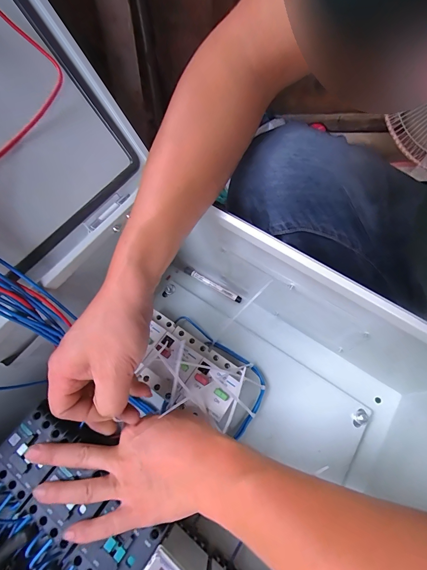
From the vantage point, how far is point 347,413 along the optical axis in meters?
0.380

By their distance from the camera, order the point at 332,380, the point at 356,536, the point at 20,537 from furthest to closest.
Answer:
1. the point at 332,380
2. the point at 20,537
3. the point at 356,536

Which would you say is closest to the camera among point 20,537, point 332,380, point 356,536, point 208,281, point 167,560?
point 356,536

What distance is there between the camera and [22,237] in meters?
0.270

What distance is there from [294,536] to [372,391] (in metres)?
0.287

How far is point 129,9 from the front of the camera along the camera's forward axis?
1.718 feet

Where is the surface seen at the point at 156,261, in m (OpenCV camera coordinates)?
(-0.049, -0.020, 0.247)

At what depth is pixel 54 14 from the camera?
296 millimetres

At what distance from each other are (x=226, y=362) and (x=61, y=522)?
0.710ft

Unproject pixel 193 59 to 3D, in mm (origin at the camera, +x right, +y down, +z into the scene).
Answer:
(-16, -186, 236)

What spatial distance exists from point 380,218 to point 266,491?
0.276m

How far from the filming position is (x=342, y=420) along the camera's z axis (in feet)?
1.232

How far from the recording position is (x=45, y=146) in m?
0.271

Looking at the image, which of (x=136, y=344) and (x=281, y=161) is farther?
(x=281, y=161)

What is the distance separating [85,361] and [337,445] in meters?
0.327

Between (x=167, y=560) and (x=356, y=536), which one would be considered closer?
(x=356, y=536)

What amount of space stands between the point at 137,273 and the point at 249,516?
190 mm

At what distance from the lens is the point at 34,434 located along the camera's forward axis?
285mm

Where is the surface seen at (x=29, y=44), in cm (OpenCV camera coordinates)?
(-16.4, -21.4, 25.5)

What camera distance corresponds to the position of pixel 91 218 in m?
0.295

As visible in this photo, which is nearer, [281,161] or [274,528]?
[274,528]

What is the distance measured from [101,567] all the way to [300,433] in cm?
24.6

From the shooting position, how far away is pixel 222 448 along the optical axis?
9.21 inches
